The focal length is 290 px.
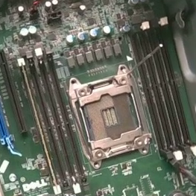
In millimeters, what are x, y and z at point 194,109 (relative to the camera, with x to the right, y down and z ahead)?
(105, 13, 348)

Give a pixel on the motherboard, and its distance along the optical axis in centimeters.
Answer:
(32,115), 31.3 centimeters

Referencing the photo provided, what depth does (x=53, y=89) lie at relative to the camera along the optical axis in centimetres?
31.7

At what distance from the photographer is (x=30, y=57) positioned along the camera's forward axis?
29.6cm

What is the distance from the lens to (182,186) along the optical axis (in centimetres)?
35.3

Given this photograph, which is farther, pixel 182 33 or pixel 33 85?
pixel 182 33

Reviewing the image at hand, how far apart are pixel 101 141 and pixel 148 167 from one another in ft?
0.211

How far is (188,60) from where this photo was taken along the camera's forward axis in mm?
343

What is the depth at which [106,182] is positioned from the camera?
13.09 inches

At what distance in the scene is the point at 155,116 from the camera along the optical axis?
34.2 cm

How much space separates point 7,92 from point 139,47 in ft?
0.502

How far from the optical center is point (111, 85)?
0.330 m

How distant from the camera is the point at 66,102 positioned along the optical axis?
0.322m

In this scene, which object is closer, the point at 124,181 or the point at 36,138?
the point at 36,138

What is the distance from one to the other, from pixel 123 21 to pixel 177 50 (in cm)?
6.9

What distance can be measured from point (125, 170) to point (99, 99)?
8.6cm

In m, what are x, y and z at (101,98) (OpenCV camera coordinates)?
(0.003, 0.000, 0.329)
